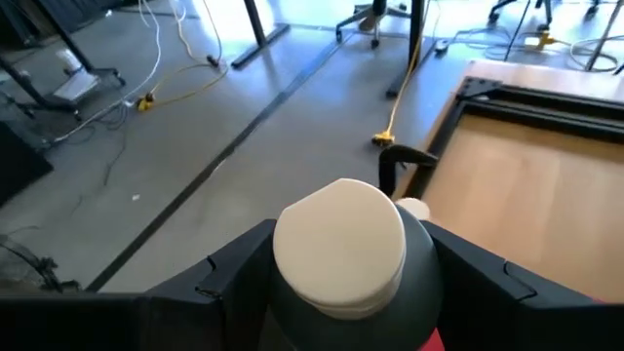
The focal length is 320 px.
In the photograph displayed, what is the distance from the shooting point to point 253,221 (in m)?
1.518

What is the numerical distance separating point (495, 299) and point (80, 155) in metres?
2.633

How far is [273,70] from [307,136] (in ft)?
2.898

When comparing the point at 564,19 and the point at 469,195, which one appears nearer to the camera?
the point at 469,195

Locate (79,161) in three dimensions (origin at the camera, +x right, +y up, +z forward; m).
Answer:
(-1.570, 0.115, 2.082)

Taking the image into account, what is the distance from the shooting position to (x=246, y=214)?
5.114 ft

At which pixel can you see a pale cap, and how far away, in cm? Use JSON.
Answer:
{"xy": [339, 247], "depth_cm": 7.1}

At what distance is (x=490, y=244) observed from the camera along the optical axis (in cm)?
37.2

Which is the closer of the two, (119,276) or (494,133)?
(494,133)

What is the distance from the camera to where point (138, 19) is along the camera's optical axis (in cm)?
377.3

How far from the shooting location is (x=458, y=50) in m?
2.214

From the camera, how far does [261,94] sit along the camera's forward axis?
2270 millimetres

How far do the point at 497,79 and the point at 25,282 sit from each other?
1618mm

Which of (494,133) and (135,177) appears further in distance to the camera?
(135,177)

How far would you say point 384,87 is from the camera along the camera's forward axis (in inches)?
81.68

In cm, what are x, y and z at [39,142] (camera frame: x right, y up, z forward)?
(-190.9, 24.8, 216.2)

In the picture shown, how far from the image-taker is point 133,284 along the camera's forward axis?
4.573 ft

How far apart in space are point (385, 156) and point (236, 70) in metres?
2.383
